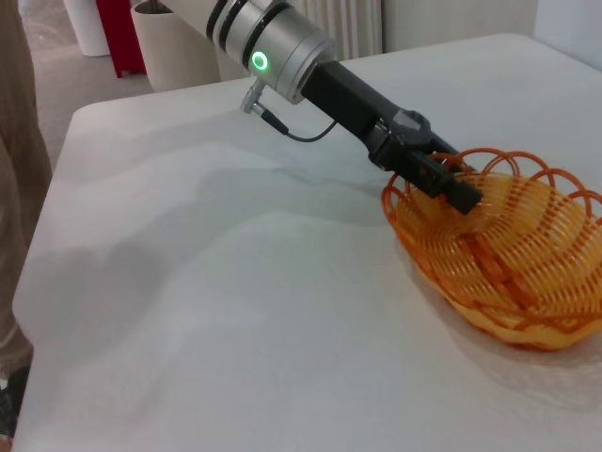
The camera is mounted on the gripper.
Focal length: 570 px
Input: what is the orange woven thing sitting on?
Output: on a white table
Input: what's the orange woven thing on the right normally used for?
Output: holding things like fruit or bread
Input: Could you estimate how far the basket at pixel (x=513, y=255) is from the camera?
Output: 14.6 inches.
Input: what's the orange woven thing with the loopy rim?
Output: it's a basket.
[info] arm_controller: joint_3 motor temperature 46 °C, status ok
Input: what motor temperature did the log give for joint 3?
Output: the log gave 46 °C for the joint 3 motor.
Input: Point (x=98, y=75) and the basket at pixel (x=513, y=255): distance?
Output: 104.4 inches.
